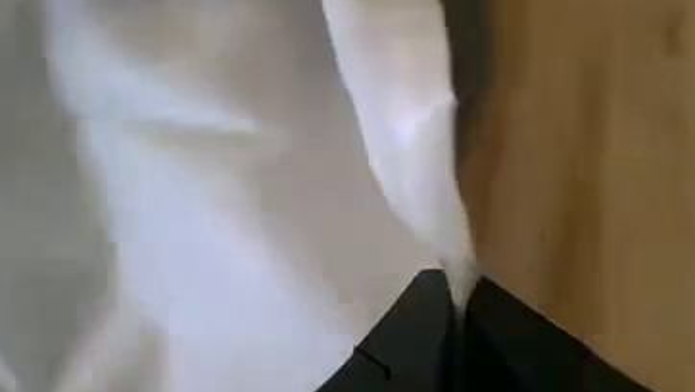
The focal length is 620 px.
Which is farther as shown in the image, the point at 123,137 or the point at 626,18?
the point at 626,18

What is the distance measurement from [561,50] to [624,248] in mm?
105

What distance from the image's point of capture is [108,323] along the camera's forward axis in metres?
0.203

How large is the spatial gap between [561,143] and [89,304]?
211 mm

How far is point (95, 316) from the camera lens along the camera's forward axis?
0.204 meters

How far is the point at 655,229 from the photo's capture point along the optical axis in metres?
0.286

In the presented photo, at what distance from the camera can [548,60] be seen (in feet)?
1.000

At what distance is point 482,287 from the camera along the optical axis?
9.6 centimetres

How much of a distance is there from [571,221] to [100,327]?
0.196 metres

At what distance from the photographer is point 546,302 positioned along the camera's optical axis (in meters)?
0.258

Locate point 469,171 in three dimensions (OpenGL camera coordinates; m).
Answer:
(0.054, 0.011, -0.270)

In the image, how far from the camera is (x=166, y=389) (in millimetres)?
199

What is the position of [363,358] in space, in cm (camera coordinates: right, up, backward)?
(0.2, -1.9, -7.2)

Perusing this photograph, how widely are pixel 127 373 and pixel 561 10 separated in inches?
10.48

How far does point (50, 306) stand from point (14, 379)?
23 mm

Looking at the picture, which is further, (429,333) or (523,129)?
(523,129)

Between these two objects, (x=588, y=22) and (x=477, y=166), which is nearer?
(x=477, y=166)

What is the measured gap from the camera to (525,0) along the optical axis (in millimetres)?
315

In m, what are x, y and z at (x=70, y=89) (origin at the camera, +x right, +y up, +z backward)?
(-0.097, 0.037, -0.224)

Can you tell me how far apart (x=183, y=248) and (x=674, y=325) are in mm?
215

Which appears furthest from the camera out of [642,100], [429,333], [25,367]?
[642,100]

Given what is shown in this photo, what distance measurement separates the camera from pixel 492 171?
273 millimetres

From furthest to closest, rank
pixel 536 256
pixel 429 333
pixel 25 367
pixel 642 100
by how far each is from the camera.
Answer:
1. pixel 642 100
2. pixel 536 256
3. pixel 25 367
4. pixel 429 333
